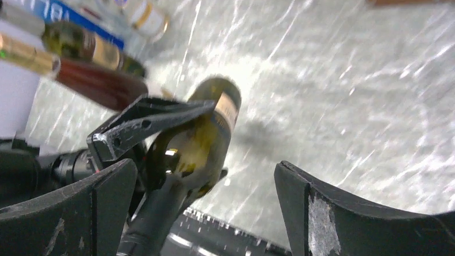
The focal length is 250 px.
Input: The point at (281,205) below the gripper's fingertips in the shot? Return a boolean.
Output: true
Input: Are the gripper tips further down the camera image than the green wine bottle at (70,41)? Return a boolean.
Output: true
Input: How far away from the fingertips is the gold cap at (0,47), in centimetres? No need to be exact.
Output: roughly 27 cm
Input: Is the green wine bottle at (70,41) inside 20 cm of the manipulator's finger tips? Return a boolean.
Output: false
